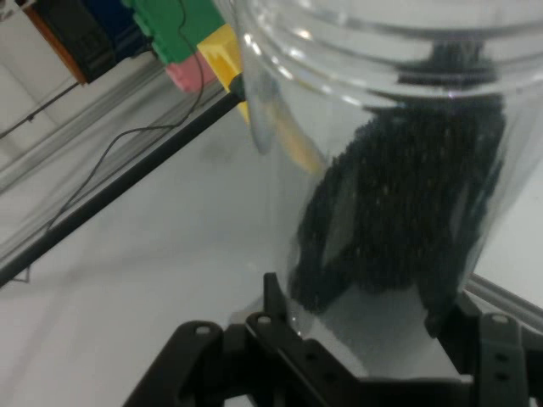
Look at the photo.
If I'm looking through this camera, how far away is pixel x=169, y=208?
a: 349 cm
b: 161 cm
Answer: b
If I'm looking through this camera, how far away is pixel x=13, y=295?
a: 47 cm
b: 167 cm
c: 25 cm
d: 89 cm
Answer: b
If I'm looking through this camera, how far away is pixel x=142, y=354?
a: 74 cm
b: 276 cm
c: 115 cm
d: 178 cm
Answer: c
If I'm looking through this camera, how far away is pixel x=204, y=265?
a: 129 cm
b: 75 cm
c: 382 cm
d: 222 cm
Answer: a
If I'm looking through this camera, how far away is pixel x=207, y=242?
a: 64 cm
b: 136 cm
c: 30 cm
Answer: b
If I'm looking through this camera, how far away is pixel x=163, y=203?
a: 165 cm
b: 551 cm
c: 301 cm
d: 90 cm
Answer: a
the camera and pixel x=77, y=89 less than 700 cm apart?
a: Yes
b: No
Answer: a
